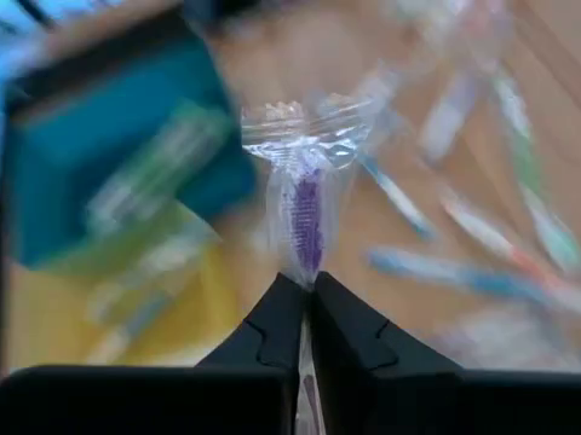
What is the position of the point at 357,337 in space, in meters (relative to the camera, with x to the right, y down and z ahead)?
(0.012, 0.021, 0.069)

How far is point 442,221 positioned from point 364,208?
2.62 inches

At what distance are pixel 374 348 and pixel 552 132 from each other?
370 mm

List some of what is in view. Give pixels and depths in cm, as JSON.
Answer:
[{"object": "wrapped purple toothbrush", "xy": [305, 218], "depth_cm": 10.4}]

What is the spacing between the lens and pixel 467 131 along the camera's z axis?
371mm

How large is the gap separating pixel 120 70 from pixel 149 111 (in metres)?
0.104

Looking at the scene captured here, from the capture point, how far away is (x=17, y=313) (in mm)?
415

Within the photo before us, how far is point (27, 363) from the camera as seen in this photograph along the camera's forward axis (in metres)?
0.320

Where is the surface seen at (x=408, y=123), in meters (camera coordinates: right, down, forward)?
(0.114, -0.091, 0.389)

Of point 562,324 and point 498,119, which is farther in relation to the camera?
point 498,119

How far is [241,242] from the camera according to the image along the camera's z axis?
384mm

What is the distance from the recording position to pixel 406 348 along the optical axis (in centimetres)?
6.6

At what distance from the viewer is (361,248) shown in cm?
35.2

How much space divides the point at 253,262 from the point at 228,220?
0.055m

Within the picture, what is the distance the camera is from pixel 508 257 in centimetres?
31.7

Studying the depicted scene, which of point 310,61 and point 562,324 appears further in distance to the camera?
point 310,61

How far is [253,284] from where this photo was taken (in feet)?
1.192

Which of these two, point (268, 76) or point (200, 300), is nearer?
point (200, 300)
